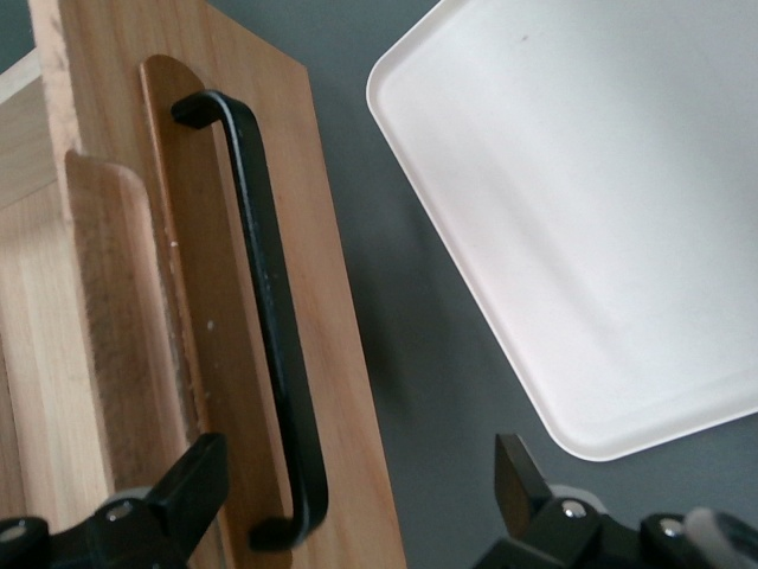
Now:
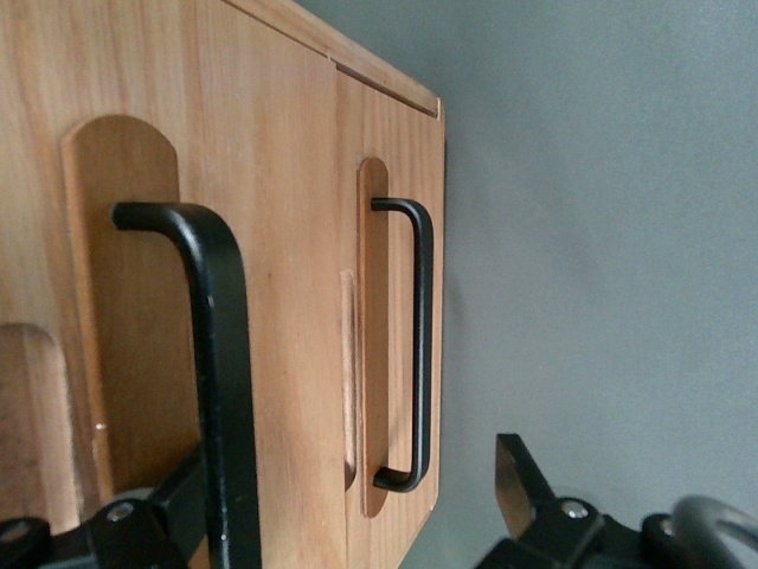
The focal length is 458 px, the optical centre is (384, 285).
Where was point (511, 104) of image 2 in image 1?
hidden
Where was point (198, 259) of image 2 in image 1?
moved
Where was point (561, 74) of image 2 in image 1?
hidden
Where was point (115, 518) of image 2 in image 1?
on the gripper
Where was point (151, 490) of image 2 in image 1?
on the gripper
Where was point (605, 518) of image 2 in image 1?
on the gripper
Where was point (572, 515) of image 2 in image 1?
on the gripper
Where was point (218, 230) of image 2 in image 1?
on the gripper
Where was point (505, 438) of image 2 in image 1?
on the gripper
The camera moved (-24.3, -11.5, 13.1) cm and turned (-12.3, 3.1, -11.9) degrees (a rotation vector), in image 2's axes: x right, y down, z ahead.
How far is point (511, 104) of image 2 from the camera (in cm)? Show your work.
Match in image 1: hidden, so can't triangulate
Depth by eye ≈ 33.2 cm
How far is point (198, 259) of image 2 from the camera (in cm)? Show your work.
Match in image 1: it moved, so can't triangulate
Depth by eye ≈ 9.9 cm
